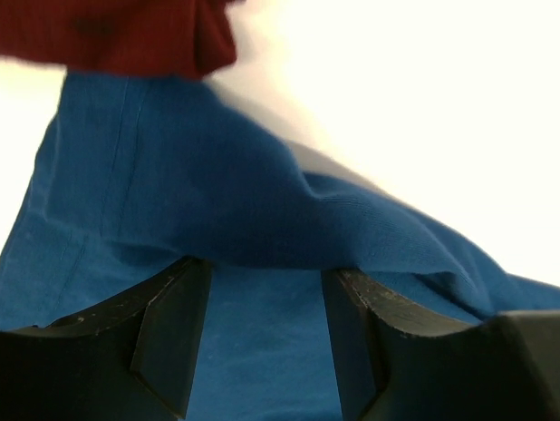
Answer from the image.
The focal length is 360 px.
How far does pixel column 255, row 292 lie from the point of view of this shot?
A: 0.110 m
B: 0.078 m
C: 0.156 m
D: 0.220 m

C

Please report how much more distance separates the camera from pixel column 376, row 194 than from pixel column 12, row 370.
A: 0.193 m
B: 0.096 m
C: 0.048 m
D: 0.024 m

B

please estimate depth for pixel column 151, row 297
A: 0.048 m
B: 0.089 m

B

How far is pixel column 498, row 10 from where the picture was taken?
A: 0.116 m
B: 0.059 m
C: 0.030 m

A

